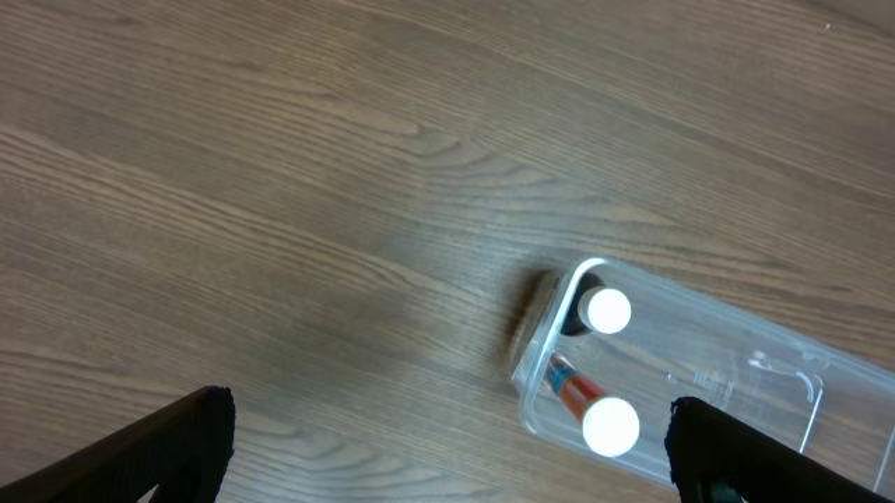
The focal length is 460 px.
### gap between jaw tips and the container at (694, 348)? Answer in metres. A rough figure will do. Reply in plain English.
The separation between the fingertips and the container measures 0.40 metres.

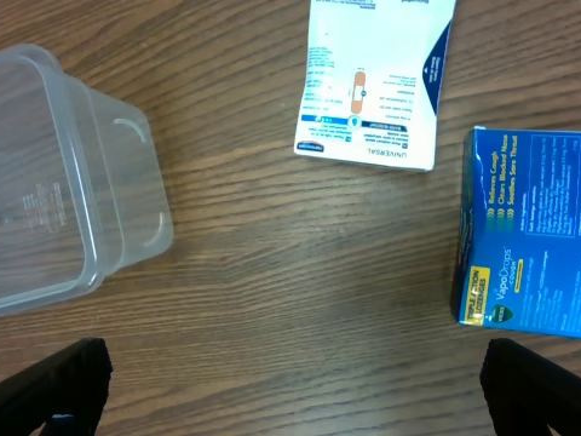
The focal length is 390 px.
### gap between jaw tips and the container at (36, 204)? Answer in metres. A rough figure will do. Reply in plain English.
The separation between the fingertips and the container at (36, 204) measures 0.31 metres.

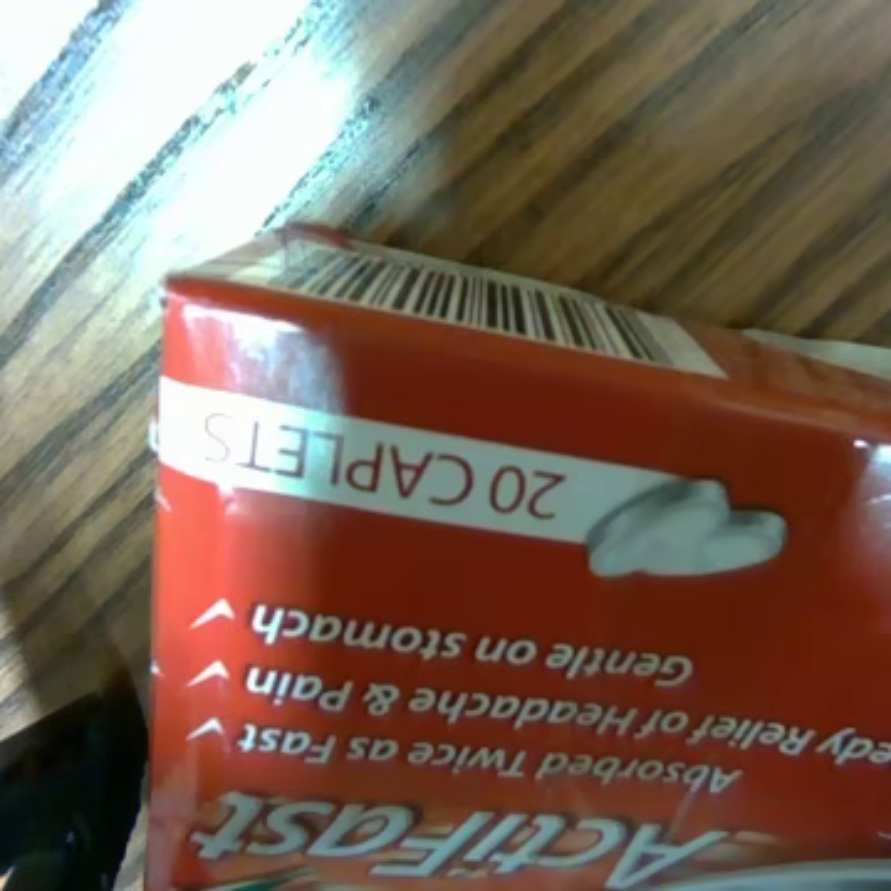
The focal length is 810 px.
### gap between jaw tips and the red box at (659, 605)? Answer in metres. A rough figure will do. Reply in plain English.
The separation between the fingertips and the red box measures 0.05 metres.

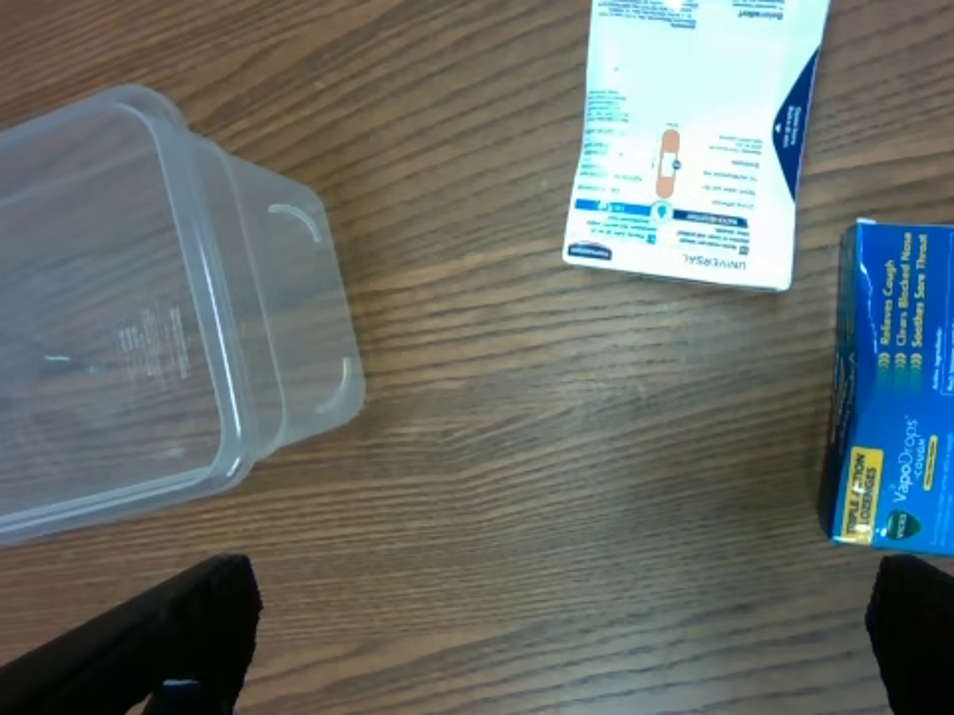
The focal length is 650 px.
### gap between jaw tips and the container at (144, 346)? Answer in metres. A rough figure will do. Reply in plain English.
The separation between the fingertips and the container at (144, 346) measures 0.31 metres.

